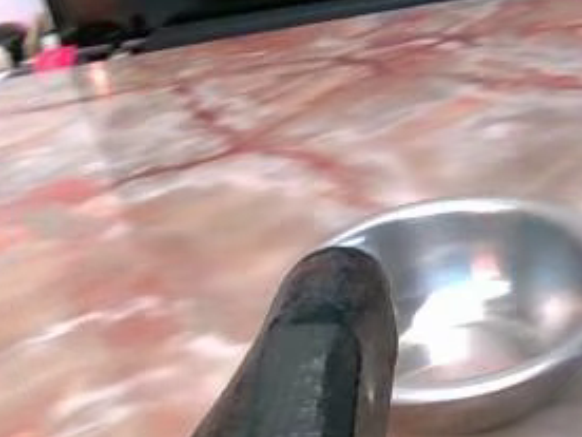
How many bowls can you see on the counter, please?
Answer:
One
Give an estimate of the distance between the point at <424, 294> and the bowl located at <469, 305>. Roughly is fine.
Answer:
18 mm.
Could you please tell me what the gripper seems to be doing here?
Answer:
Moving near a metal bowl
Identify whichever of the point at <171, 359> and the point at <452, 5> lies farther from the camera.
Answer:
The point at <452, 5>.
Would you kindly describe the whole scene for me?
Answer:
A shiny silver bowl sits on a glossy marbled surface in shades of pink, cream and reddish brown. A dark gripper finger reaches in from the bottom of the view, and a black object runs along the top. The picture is somewhat blurry, with something bright pink near the upper left.
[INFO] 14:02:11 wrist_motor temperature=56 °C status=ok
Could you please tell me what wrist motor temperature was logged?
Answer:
56 °C
